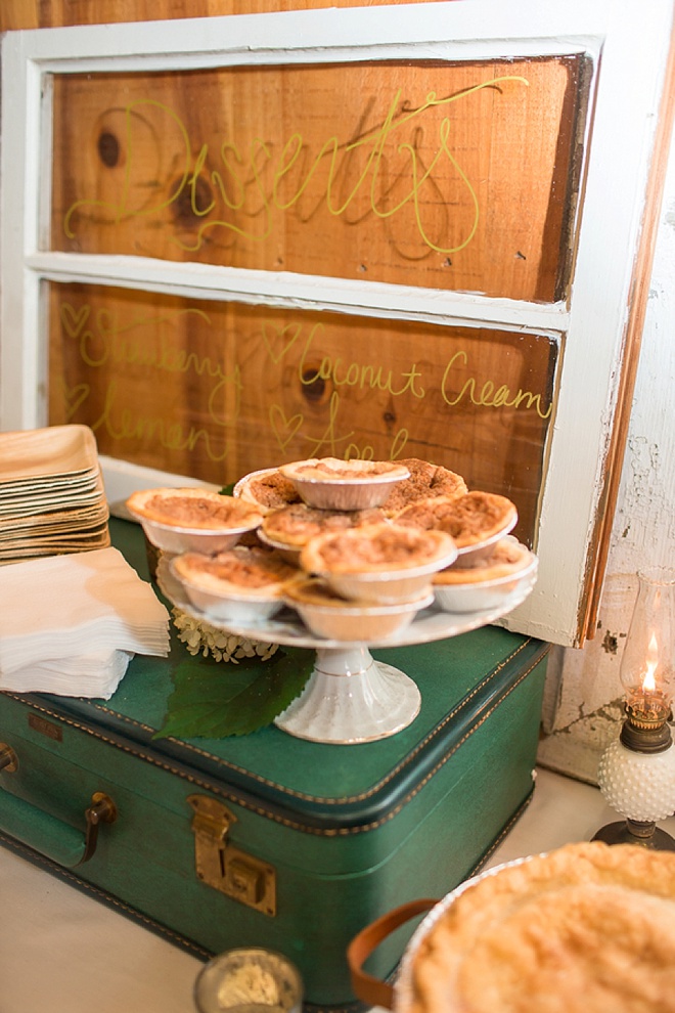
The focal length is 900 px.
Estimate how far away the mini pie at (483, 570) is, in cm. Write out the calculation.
Opposite edges: (435, 585), (518, 541)
Physical size ≈ 9.2 cm
Apparent size = sqrt((518 - 435)^2 + (585 - 541)^2) = 94 px
Depth = focal length * physical size / apparent size = 900 * 9.2 / 94 = 88.1 cm
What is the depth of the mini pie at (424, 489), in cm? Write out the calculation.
Opposite edges: (381, 509), (465, 482)
Physical size ≈ 10.2 cm
Apparent size = sqrt((465 - 381)^2 + (509 - 482)^2) = 88 px
Depth = focal length * physical size / apparent size = 900 * 10.2 / 88 = 104.3 cm
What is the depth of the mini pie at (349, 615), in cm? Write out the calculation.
Opposite edges: (286, 587), (427, 607)
Physical size ≈ 12.8 cm
Apparent size = sqrt((427 - 286)^2 + (607 - 587)^2) = 142 px
Depth = focal length * physical size / apparent size = 900 * 12.8 / 142 = 81.1 cm
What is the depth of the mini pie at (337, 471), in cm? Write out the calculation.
Opposite edges: (280, 469), (407, 469)
Physical size ≈ 13.9 cm
Apparent size = 407 - 280 = 127 px
Depth = focal length * physical size / apparent size = 900 * 13.9 / 127 = 98.5 cm
